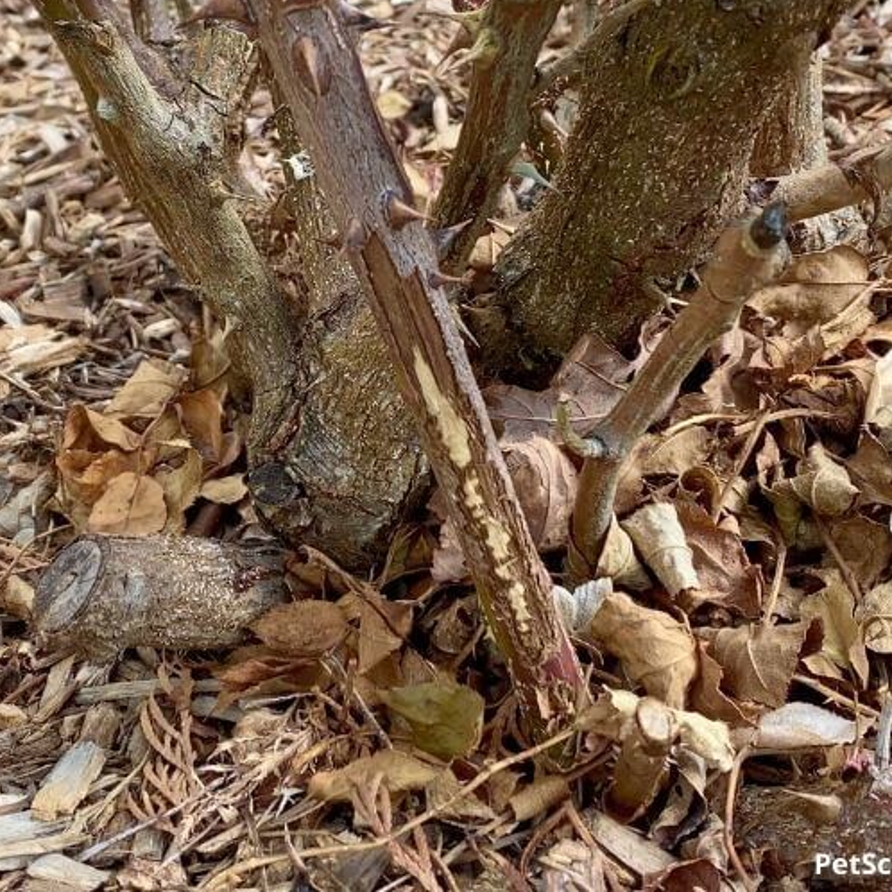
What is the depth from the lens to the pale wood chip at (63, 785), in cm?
33.2
